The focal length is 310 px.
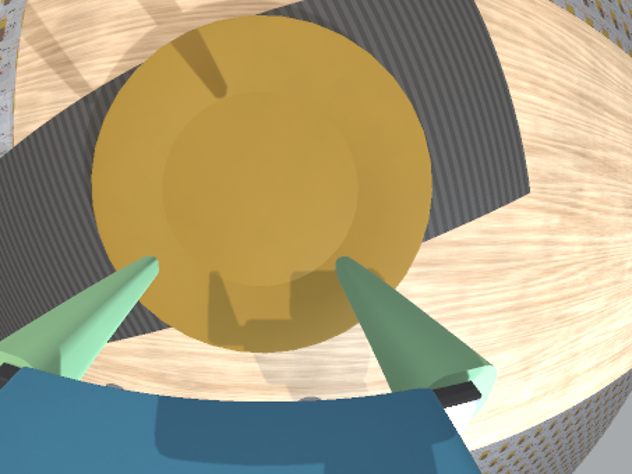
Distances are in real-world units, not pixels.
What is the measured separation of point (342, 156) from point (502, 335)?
10.38 inches

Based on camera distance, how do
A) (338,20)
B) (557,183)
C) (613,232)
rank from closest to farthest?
(338,20)
(557,183)
(613,232)

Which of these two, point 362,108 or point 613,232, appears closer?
point 362,108

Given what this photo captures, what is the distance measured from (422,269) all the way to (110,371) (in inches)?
12.29

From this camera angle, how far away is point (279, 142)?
20.5 centimetres

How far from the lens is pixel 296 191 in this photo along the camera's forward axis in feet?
0.708

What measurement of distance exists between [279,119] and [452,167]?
0.466 feet

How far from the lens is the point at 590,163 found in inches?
10.09

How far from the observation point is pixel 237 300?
8.98 inches

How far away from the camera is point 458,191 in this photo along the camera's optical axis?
238 millimetres

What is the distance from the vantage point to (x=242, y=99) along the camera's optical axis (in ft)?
0.635

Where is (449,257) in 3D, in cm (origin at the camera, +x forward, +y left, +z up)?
(25.3, -11.7, -1.8)

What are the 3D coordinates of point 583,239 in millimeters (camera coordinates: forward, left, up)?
(280, -328, -8)

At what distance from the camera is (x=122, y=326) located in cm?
23.1

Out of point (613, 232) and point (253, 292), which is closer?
point (253, 292)

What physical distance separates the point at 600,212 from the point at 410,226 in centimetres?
29.9

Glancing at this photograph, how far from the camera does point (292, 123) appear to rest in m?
0.203
